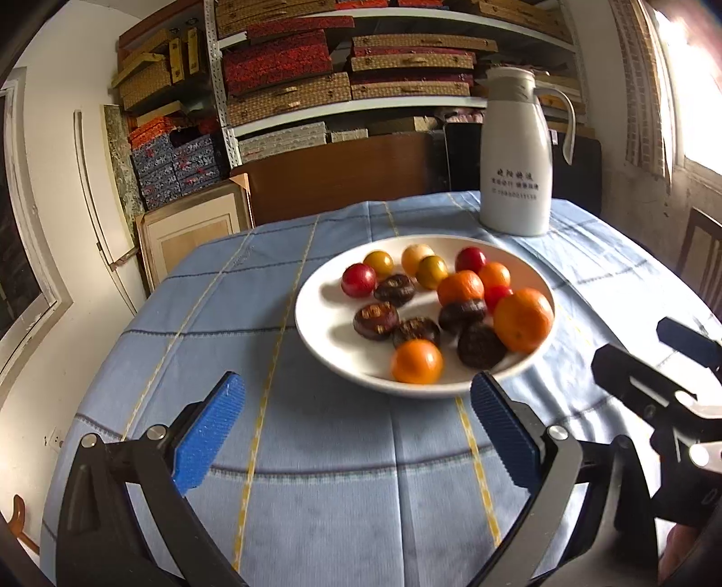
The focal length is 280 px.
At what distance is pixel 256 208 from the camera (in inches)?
44.47

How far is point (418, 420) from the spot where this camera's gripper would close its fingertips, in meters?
0.089

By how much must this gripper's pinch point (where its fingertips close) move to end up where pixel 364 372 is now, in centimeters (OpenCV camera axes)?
(0.6, 2.3, 7.9)

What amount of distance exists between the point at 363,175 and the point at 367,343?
1020 millimetres

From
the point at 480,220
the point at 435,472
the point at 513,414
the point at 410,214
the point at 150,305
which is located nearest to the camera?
the point at 513,414

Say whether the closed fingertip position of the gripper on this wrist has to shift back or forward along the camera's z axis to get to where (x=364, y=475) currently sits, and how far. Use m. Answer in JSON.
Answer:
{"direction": "forward", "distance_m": 0.025}

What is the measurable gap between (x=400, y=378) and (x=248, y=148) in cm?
123.7

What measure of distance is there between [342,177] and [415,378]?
42.79 inches

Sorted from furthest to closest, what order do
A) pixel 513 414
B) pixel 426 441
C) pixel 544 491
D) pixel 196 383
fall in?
pixel 196 383 > pixel 426 441 > pixel 513 414 > pixel 544 491

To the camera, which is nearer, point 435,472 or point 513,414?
point 513,414

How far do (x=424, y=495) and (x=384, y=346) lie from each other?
5.19 inches

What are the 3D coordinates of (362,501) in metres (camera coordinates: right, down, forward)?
(0.003, 0.127, 0.140)

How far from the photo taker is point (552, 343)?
0.215 meters

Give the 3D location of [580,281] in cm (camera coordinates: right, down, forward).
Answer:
(29.9, -2.1, 28.3)

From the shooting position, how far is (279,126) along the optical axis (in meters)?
1.025

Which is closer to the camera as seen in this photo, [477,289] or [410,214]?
[477,289]

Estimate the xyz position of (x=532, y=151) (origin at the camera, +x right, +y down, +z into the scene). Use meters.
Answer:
(0.280, -0.232, 0.333)

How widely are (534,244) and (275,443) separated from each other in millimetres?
451

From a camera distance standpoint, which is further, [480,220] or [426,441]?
[480,220]

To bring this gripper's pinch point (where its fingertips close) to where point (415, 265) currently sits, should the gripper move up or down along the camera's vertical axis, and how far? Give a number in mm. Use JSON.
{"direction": "up", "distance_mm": 72}

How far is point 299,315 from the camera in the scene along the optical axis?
0.816 ft

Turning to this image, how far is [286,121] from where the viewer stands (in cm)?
97.0

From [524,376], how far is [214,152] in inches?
55.22

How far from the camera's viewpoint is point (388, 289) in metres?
0.280

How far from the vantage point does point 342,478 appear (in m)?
0.155

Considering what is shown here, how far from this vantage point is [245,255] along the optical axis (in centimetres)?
49.4

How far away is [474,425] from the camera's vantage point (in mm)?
172
